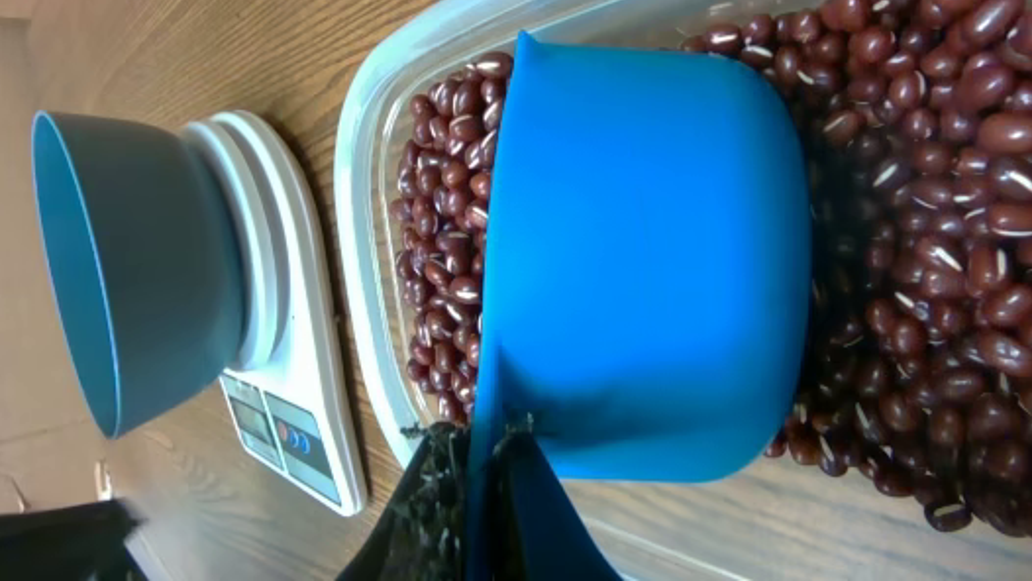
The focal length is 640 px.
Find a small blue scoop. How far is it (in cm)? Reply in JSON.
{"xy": [648, 256], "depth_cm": 9.2}
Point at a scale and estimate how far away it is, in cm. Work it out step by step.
Pixel: (281, 383)
Edges: (236, 110), (302, 489)
Span in the image = sqrt((302 - 236)^2 + (489 - 110)^2) = 385 px
Real span: about 21.9 cm
Distance from the camera = focal length * real span / span in the image = 640 * 21.9 / 385 = 36.4 cm
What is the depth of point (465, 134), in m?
0.133
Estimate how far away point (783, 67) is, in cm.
11.0
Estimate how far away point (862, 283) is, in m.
0.106
